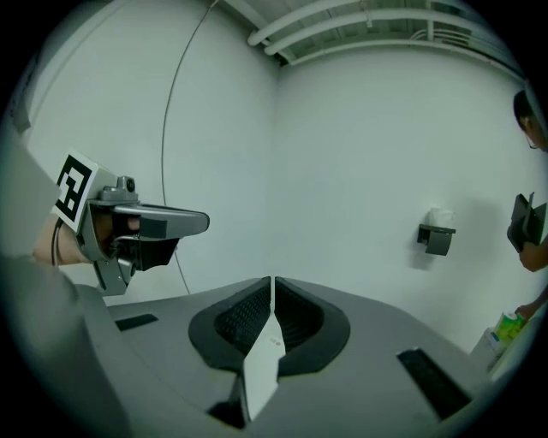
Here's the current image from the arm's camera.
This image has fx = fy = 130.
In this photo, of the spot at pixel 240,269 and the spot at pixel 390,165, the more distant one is the spot at pixel 240,269.
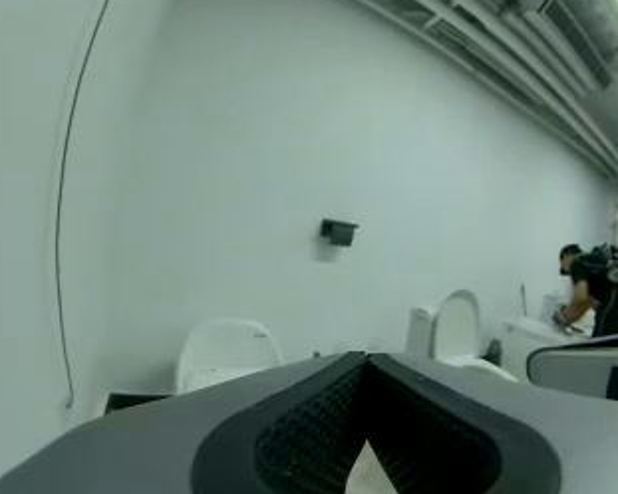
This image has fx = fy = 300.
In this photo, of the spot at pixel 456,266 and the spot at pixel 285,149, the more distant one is the spot at pixel 456,266.
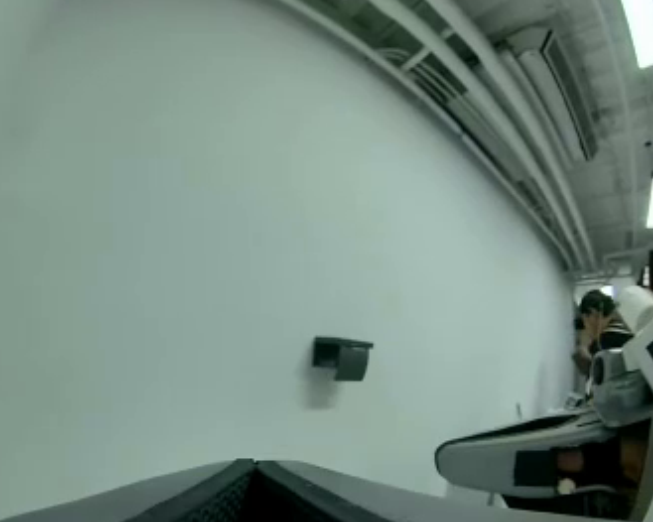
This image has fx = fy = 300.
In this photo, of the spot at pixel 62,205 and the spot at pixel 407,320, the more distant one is the spot at pixel 407,320.
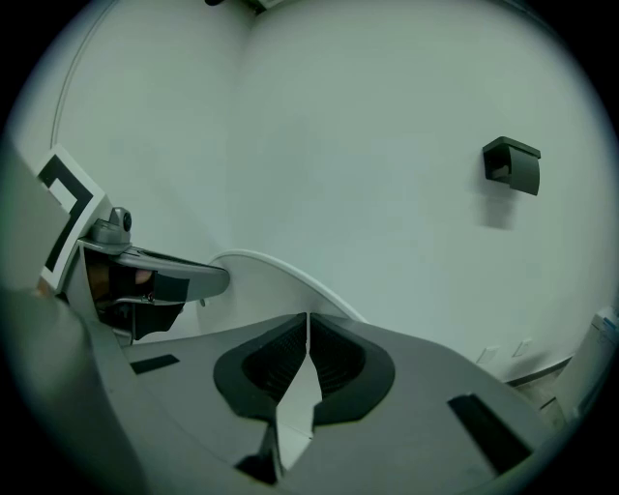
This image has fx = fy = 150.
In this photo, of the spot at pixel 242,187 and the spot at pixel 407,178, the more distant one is the spot at pixel 242,187.
